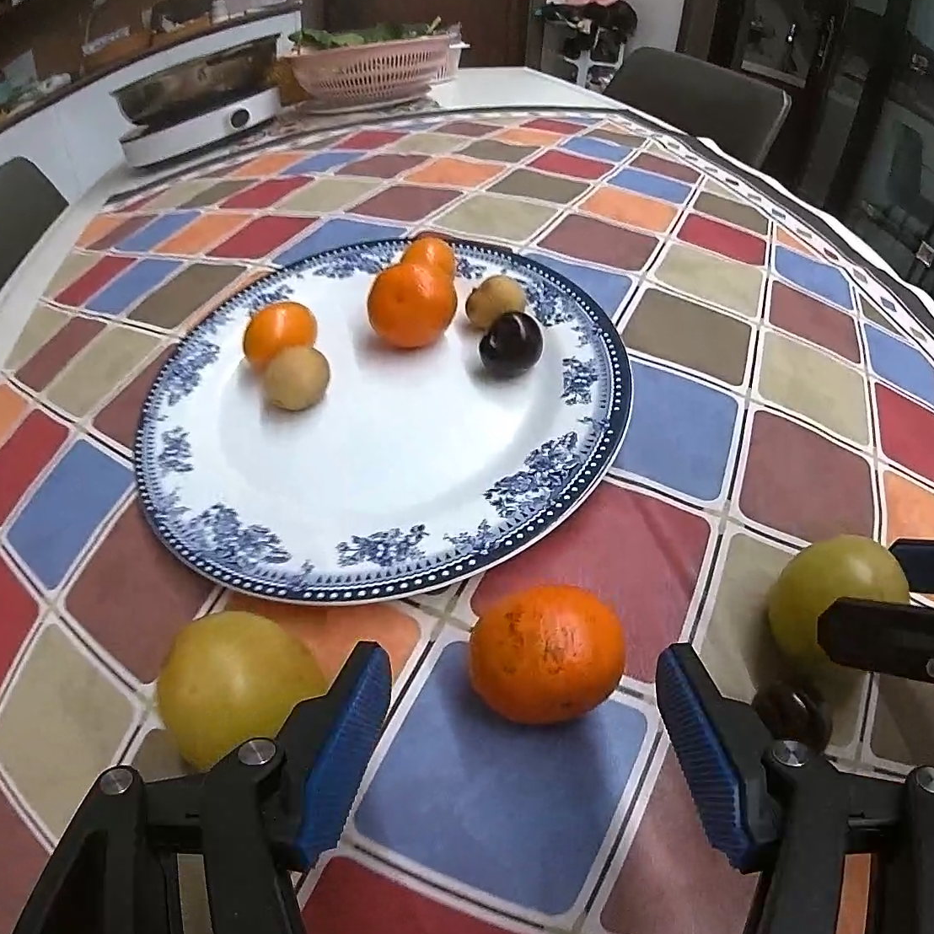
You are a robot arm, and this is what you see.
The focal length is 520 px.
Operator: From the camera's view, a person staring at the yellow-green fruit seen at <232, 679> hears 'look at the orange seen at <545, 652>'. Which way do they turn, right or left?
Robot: Right.
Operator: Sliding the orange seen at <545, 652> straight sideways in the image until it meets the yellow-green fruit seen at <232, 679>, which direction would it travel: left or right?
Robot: Left.
